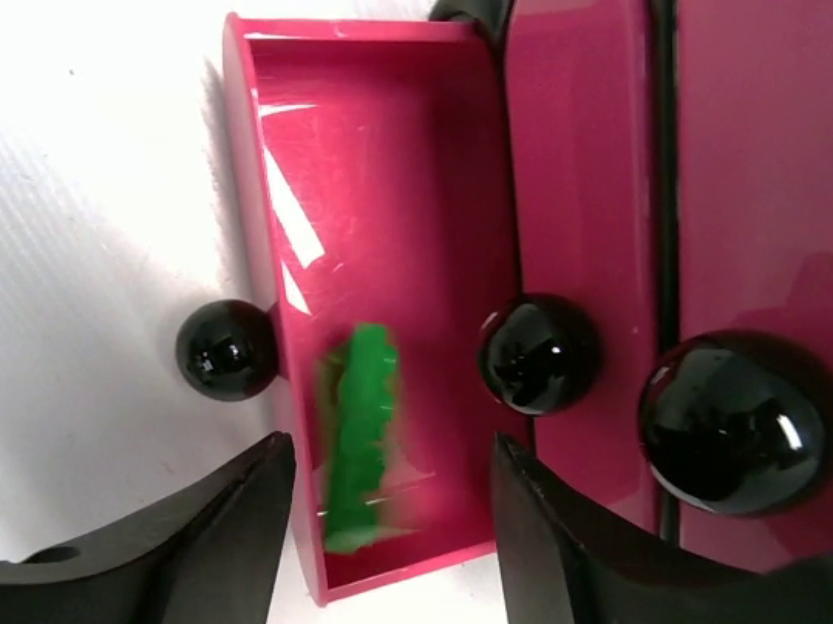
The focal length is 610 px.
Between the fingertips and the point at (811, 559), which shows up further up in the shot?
The fingertips.
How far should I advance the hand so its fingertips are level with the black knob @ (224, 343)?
3.2 cm.
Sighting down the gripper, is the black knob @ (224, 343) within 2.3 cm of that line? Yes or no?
No.
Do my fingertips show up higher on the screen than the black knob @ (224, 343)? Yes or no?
No.
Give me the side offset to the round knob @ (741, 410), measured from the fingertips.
5.4 cm to the right.
